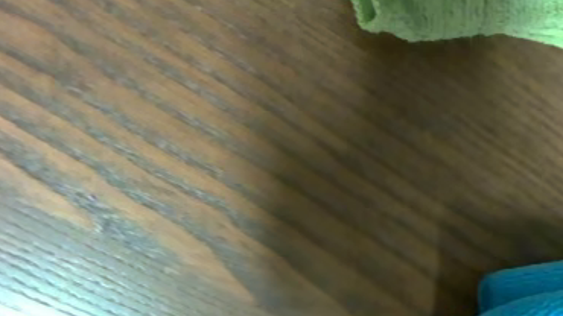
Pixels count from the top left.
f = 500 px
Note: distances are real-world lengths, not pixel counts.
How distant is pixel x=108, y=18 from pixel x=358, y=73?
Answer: 3.7in
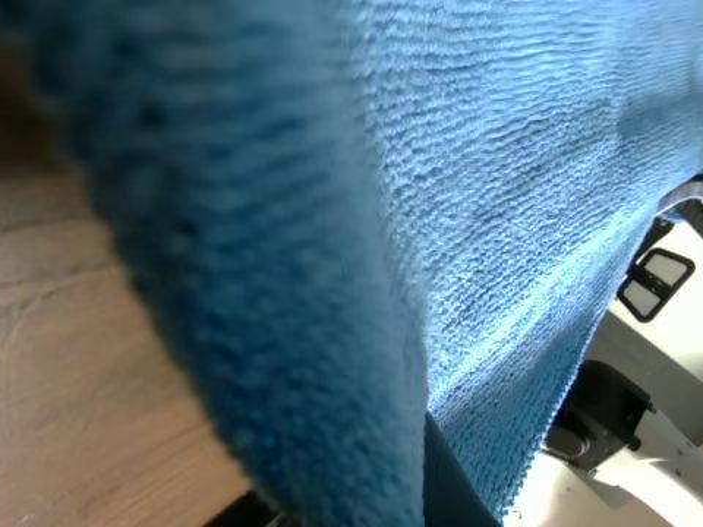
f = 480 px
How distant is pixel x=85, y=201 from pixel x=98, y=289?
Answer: 0.9in
